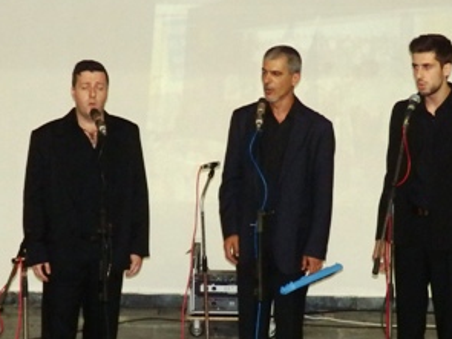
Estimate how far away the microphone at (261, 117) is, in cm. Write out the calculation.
Edges: (262, 98), (258, 131)
Actual size across the view: about 15.1 cm
Size in the image = sqrt((262 - 258)^2 + (131 - 98)^2) = 33 px
Focal length: about 1270 px
Depth = focal length * actual size / size in the image = 1270 * 15.1 / 33 = 581.1 cm
